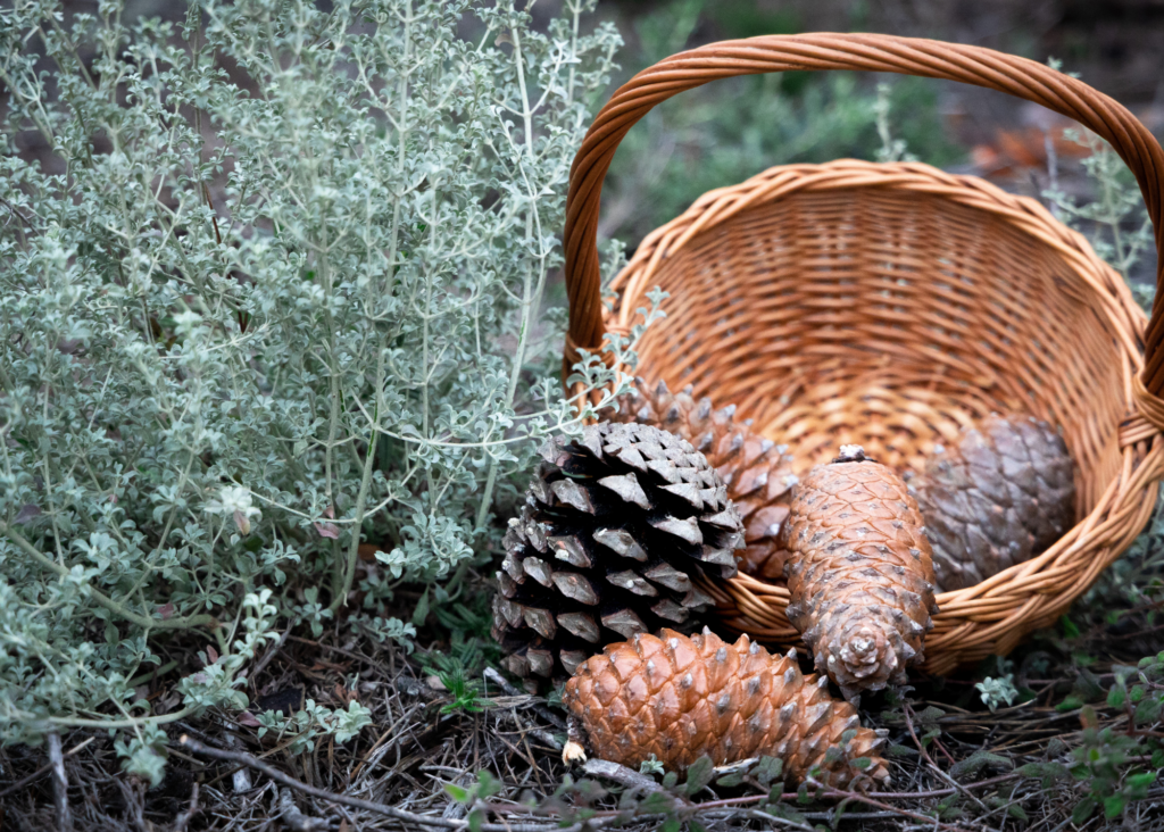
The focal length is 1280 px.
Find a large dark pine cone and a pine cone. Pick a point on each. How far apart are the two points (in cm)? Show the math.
Large dark pine cone: at (610, 546), depth ≈ 50.6 cm
Pine cone: at (714, 708), depth ≈ 48.1 cm
Gap across the image ≈ 7.0 cm
Depth gap = 50.6 - 48.1 = 2.5 cm
Total distance = sqrt(gap across the image^2 + depth gap^2) = sqrt(7.0^2 + 2.5^2) = 7.4 cm
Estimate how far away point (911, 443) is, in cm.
68.2
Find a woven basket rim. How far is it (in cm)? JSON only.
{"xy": [878, 179], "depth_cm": 64.7}
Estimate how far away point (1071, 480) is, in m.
0.604
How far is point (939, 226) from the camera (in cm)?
66.8
